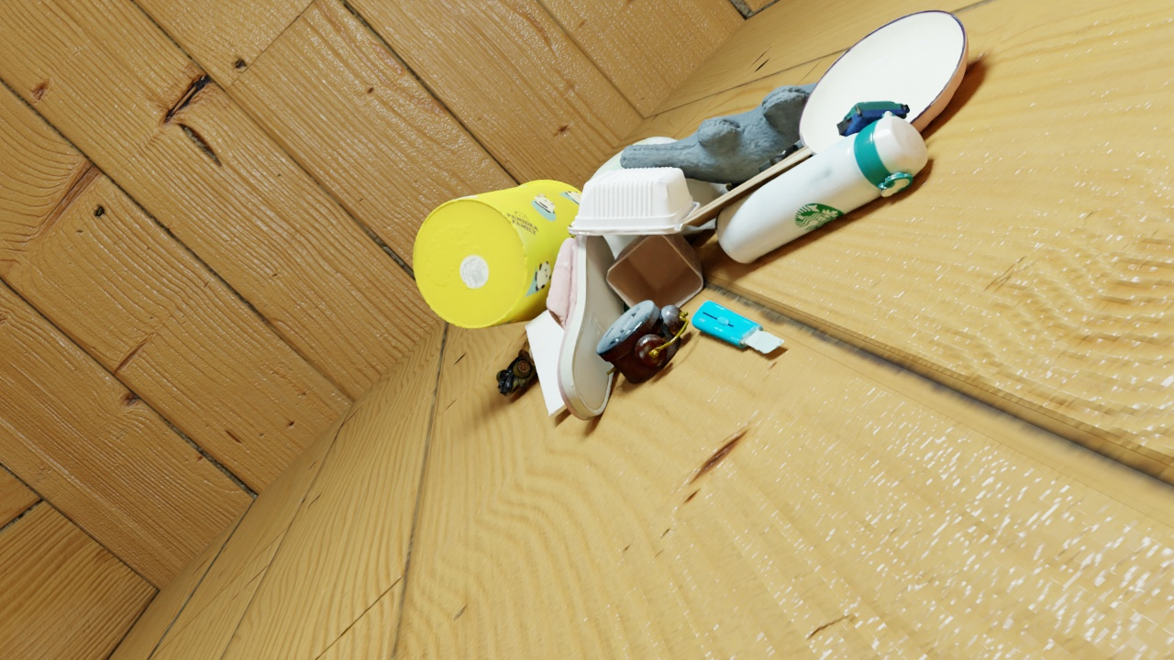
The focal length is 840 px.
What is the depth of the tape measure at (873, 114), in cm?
80.7
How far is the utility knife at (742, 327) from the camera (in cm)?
78.9
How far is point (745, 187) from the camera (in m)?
0.962
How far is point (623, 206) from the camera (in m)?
0.994
